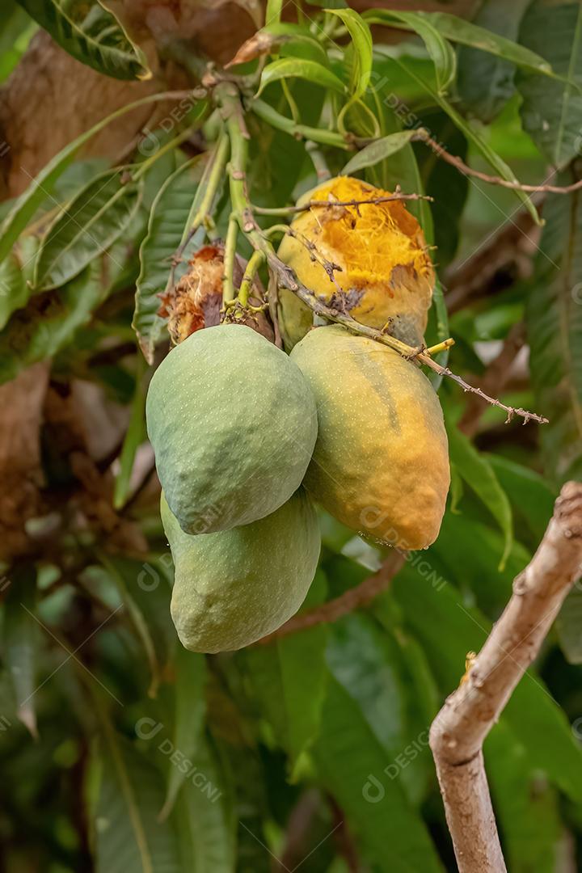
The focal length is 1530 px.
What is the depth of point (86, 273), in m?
0.966
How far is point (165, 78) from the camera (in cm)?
102.9
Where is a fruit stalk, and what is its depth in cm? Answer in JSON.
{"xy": [288, 273], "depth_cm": 74.7}
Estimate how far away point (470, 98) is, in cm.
101.8
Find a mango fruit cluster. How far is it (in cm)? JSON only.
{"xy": [299, 430], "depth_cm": 67.6}
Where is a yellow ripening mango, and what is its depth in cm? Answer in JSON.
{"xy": [374, 438], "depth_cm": 69.1}
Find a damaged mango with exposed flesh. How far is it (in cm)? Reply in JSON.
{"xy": [360, 259], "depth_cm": 78.5}
